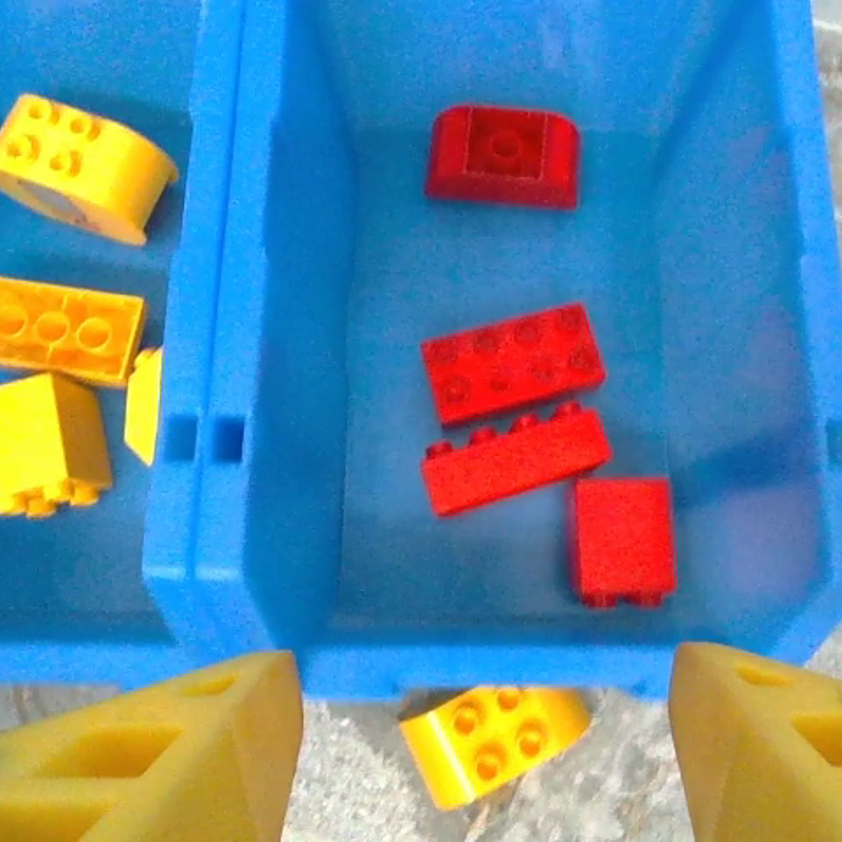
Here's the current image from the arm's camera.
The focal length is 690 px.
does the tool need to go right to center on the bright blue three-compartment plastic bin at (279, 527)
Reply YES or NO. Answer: NO
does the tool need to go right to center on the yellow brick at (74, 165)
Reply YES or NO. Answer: NO
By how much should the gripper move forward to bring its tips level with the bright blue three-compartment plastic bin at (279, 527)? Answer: About 8.0 centimeters along the axis.
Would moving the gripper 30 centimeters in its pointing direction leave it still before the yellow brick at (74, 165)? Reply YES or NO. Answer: NO
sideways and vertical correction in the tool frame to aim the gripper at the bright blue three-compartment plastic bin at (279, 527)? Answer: You'd move 5.3 centimeters to the left and 2.8 centimeters down.
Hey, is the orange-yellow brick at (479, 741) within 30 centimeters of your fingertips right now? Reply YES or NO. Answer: YES
